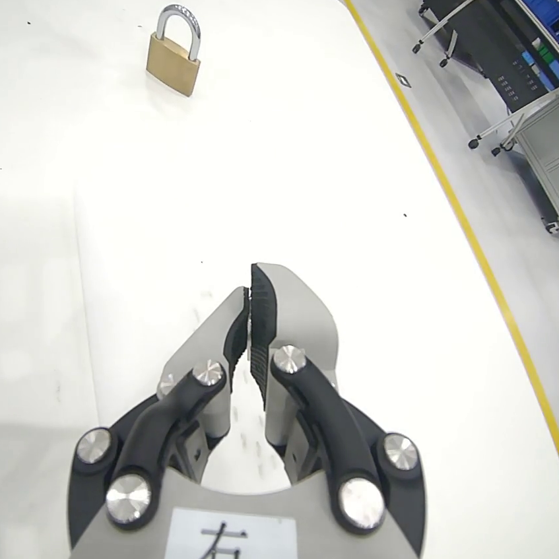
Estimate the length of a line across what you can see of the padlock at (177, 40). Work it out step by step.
Real span ≈ 6.0 cm
Opposite edges: (167, 84), (186, 7)
Apparent span = √((186 − 167)² + (84 − 7)²) = 79 px
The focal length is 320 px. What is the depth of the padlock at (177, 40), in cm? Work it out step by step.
Depth = focal length × real span / apparent span = 320 × 6.0 / 79 = 24.3 cm
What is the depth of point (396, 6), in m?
2.957
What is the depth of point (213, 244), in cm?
23.2
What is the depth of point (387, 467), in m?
0.066
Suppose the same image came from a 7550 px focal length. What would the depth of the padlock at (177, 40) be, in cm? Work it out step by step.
Depth = focal length × real span / apparent span = 7550 × 6.0 / 79 = 573.4 cm
